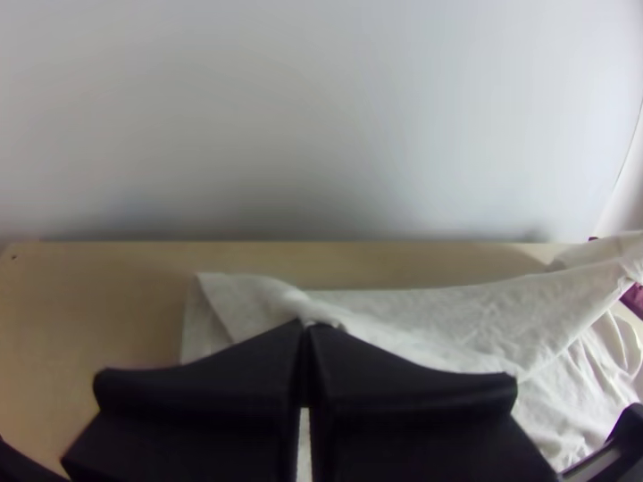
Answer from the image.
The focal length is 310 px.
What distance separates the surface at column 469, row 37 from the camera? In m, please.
0.34 m
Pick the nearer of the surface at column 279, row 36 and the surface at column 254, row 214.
The surface at column 279, row 36
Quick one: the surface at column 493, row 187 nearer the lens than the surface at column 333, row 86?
No
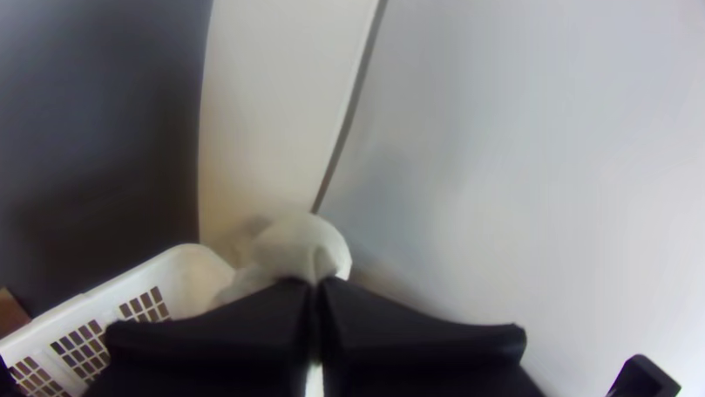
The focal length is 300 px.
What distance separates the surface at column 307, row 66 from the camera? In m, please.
0.59 m
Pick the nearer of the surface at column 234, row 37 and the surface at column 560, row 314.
The surface at column 560, row 314
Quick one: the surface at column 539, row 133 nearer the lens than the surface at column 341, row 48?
Yes
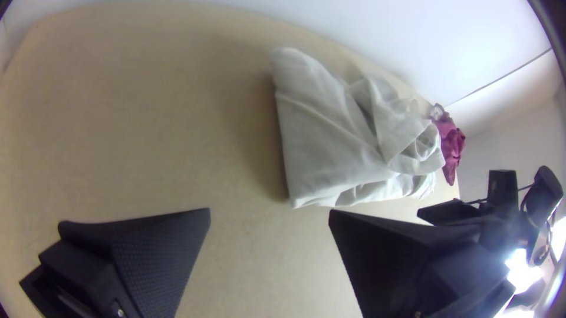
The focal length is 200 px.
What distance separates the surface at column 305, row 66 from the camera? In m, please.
0.20 m
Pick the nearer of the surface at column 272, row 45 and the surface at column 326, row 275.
The surface at column 326, row 275
